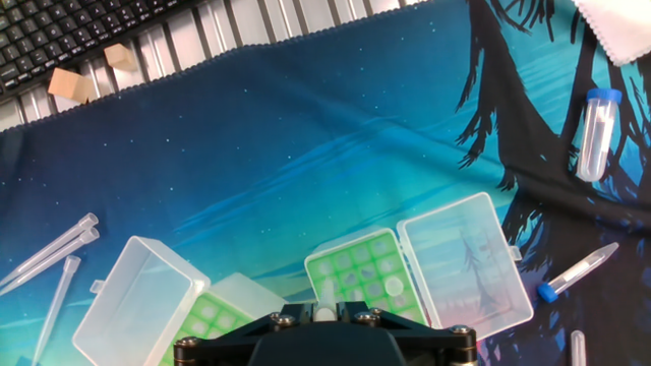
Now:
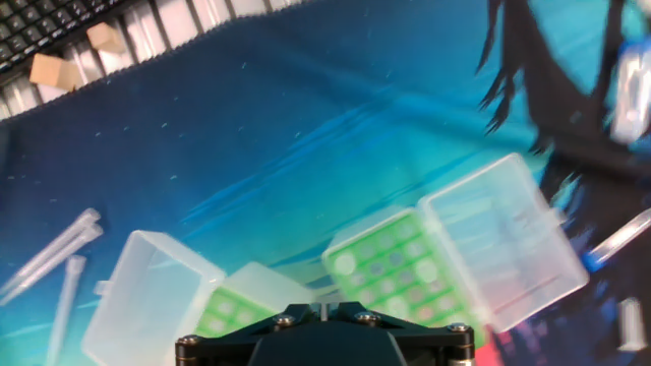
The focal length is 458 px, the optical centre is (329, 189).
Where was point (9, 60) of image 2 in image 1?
[30, 72]
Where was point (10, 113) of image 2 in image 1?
[25, 120]
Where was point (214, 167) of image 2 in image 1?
[209, 181]
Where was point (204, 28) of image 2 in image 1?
[212, 54]
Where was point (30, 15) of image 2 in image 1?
[53, 32]
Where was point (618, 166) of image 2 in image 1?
[578, 205]
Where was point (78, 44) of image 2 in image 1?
[94, 60]
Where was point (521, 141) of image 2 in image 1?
[491, 177]
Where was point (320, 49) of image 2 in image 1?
[315, 81]
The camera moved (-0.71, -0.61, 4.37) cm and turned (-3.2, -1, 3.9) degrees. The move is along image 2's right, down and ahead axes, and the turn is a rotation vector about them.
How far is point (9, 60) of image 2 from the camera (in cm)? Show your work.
Same point in image 1: (30, 72)
Lens distortion: small
With the camera's turn undone = (30, 72) rotated by (3.2, 1, -3.9) degrees = (29, 66)
Shift in x = 29 − 9 = 20 px
Pixels from centre = 29 − 329 = -300 px
Depth = (focal length × move right − pixels from centre × move ahead) ÷ shift = (458 × (-0.71) − (-300) × 4.37) ÷ 20 = (-325.18 − (-1311)) ÷ 20 = 985.82 ÷ 20 = 49.3 cm
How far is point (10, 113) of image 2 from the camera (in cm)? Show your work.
Same point in image 1: (25, 120)
Lens distortion: small
With the camera's turn undone = (25, 120) rotated by (3.2, 1, -3.9) degrees = (29, 115)
Shift in x = 29 − 10 = 19 px
Pixels from centre = 29 − 329 = -300 px
Depth = (focal length × move right − pixels from centre × move ahead) ÷ shift = (458 × (-0.71) − (-300) × 4.37) ÷ 19 = (-325.18 − (-1311)) ÷ 19 = 985.82 ÷ 19 = 51.9 cm
